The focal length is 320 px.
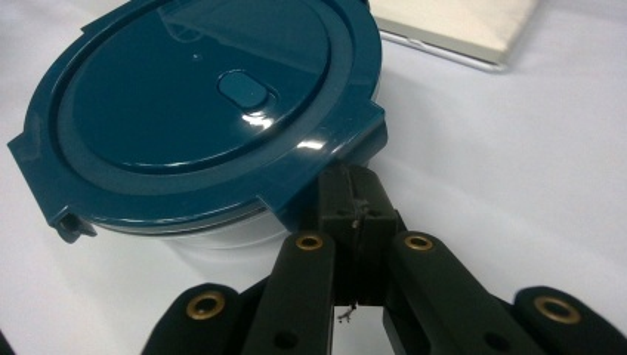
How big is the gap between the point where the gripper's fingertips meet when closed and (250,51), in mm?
66

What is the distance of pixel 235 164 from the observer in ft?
0.306

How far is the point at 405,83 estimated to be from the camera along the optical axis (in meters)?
0.204

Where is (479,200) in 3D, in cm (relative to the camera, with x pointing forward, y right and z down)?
(15.8, 8.2, 1.2)

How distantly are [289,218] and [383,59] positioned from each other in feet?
0.551

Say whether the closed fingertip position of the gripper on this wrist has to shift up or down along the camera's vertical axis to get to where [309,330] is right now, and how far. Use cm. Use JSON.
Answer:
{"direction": "down", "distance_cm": 1.7}

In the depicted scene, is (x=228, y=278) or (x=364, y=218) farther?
(x=228, y=278)

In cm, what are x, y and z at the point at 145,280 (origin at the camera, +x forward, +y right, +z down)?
(15.8, -8.3, 5.1)

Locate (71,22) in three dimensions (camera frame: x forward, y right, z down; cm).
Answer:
(29.9, -22.6, -14.4)

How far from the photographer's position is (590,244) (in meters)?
0.141

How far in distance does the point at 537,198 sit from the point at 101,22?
23.2 cm

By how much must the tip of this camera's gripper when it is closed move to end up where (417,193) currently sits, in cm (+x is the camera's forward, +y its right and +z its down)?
(5.2, 4.5, 0.2)

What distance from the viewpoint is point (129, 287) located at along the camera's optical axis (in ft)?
0.515

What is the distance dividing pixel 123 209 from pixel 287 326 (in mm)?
65

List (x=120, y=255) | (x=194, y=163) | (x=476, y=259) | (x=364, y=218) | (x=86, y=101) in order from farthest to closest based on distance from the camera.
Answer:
1. (x=120, y=255)
2. (x=476, y=259)
3. (x=86, y=101)
4. (x=194, y=163)
5. (x=364, y=218)

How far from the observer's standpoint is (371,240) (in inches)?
2.91

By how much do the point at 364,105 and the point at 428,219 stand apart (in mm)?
84

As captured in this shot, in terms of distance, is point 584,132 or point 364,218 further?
point 584,132

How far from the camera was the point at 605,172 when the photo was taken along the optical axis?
0.157 m

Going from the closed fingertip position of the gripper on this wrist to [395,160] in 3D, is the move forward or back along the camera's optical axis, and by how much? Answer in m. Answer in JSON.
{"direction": "forward", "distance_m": 0.063}

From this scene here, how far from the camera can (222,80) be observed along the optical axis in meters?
0.111

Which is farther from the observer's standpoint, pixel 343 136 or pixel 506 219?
pixel 506 219

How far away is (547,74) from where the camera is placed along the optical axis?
0.192 metres

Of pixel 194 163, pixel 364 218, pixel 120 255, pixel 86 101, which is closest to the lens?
pixel 364 218

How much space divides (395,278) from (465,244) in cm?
9.6

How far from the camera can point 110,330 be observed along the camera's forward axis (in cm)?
14.7
